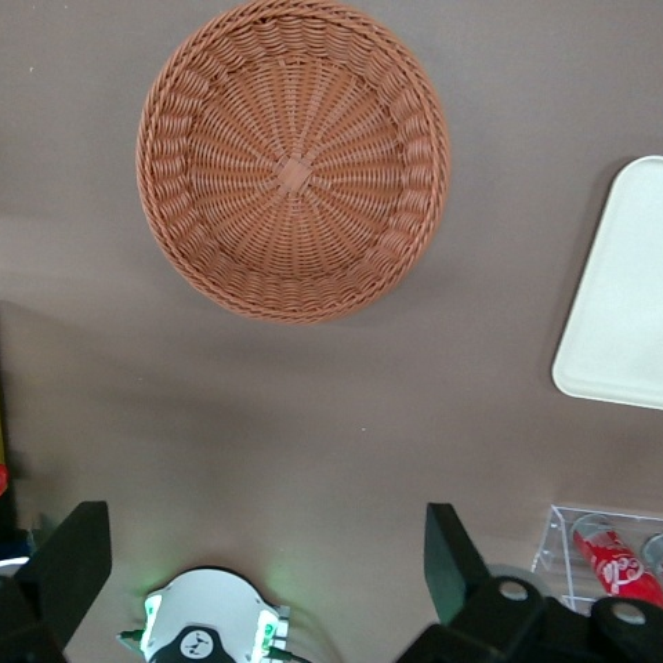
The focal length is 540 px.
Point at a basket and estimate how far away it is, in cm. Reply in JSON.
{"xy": [294, 145], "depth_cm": 53.1}
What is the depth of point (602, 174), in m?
0.54
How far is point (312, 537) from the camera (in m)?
0.71
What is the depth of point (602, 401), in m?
0.62
